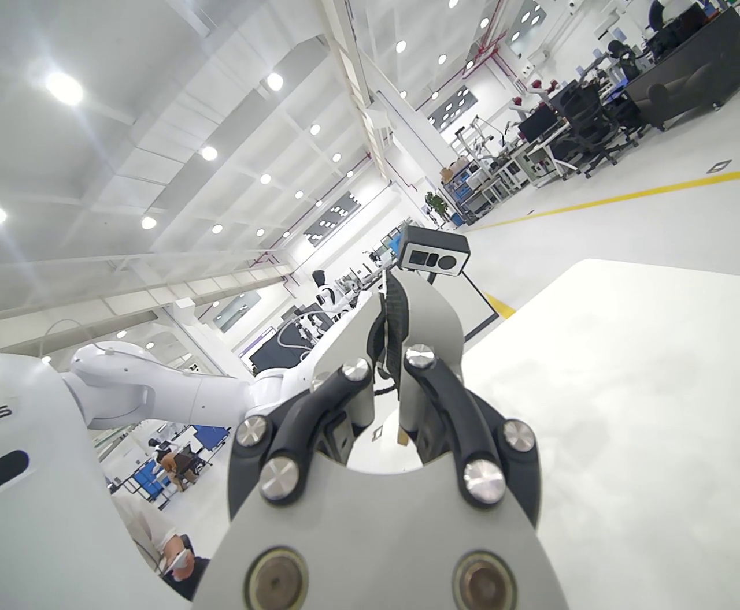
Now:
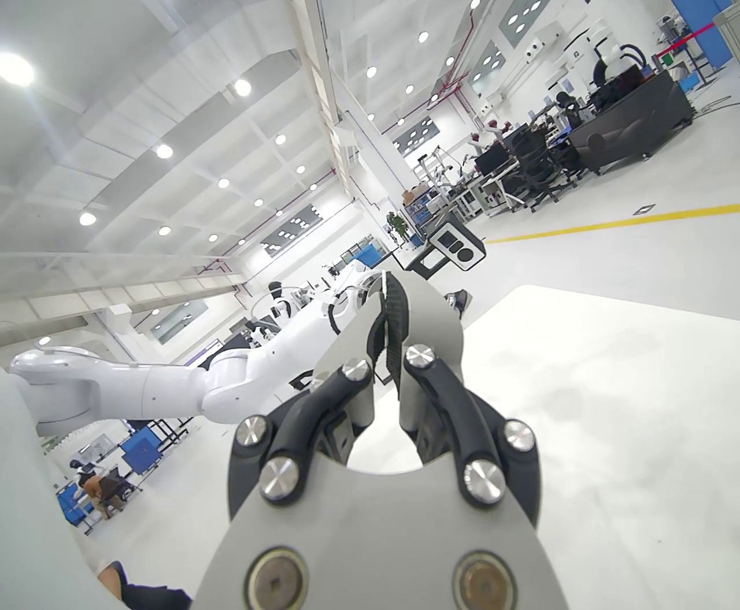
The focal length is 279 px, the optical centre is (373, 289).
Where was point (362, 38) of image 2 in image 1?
[390, 12]
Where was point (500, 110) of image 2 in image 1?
[544, 69]
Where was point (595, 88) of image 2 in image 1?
[652, 32]
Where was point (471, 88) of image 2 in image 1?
[510, 49]
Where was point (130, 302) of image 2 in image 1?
[193, 296]
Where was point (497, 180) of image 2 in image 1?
[545, 146]
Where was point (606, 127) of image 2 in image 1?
[668, 76]
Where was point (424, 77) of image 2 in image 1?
[457, 44]
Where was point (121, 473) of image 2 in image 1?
[193, 450]
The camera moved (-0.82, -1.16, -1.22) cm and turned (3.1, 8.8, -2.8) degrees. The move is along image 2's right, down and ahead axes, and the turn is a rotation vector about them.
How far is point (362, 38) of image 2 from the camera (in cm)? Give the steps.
Same point in image 1: (390, 12)
Lens distortion: too large to triangulate
Estimated depth: about 402.0 cm
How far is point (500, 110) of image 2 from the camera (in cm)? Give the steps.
Same point in image 1: (544, 69)
Lens distortion: too large to triangulate
Estimated depth: about 671.8 cm
